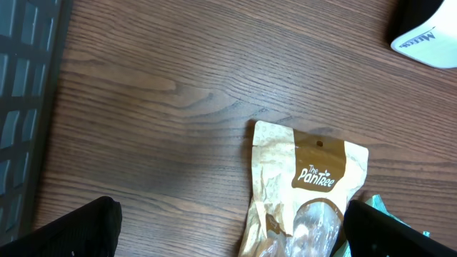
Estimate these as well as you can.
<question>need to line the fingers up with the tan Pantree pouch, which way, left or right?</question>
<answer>Right.</answer>
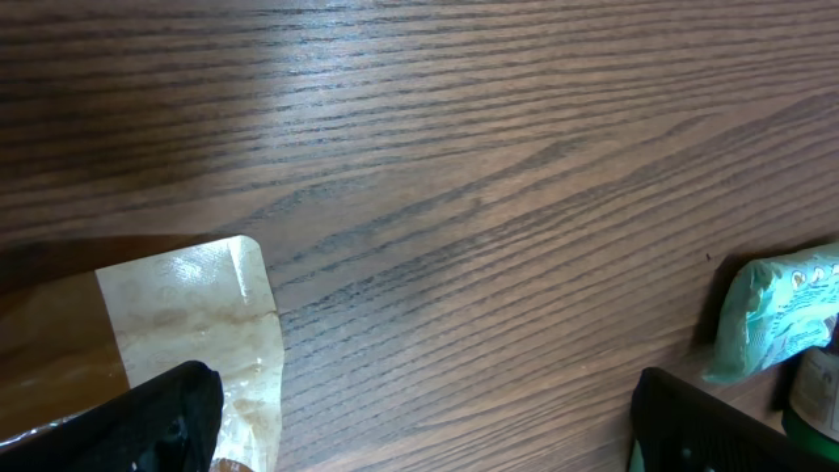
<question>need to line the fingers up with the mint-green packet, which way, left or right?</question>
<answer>Right.</answer>
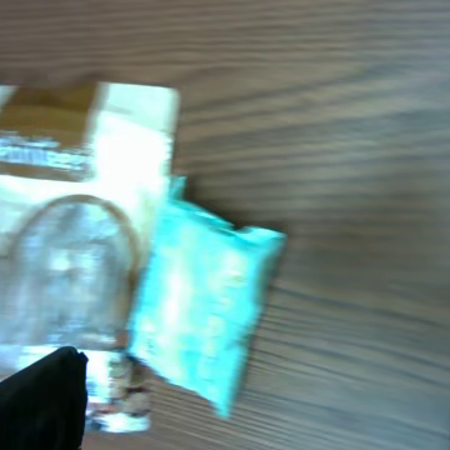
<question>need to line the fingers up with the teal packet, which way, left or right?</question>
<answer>Left.</answer>
